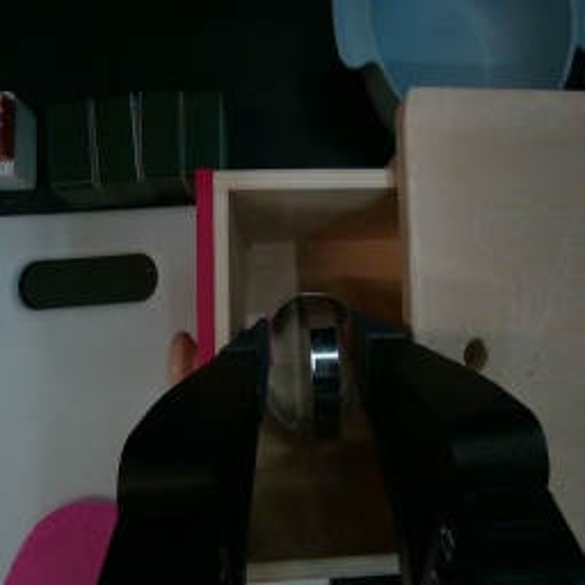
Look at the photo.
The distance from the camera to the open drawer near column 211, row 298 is 5 inches.
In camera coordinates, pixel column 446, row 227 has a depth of 5 inches.
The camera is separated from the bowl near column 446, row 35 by 10 inches.
